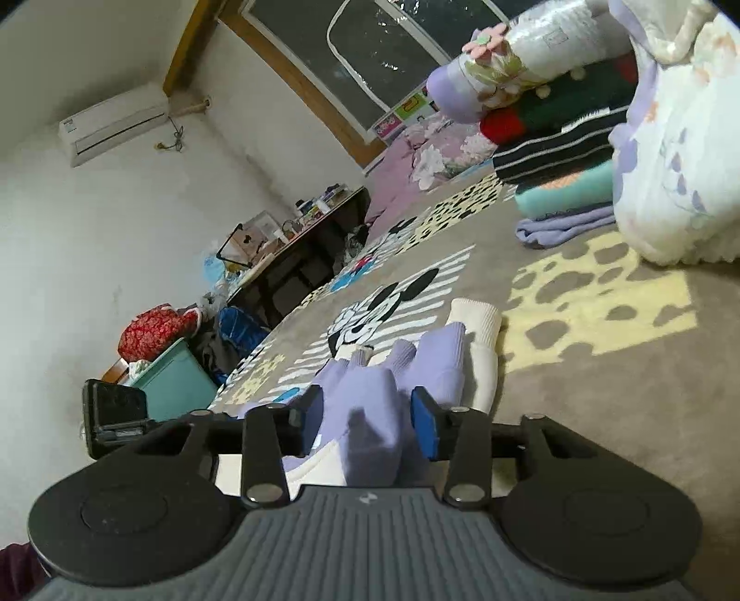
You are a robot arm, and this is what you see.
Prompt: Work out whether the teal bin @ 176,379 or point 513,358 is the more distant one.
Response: The teal bin @ 176,379.

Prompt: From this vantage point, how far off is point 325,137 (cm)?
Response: Approx. 183.1 cm.

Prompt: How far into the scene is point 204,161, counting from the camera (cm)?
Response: Approx. 203.0 cm.

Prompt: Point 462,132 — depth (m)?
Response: Approx. 1.154 m.

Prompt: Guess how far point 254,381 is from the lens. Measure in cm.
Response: Approx. 63.8 cm.

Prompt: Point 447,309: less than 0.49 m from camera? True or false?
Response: True.

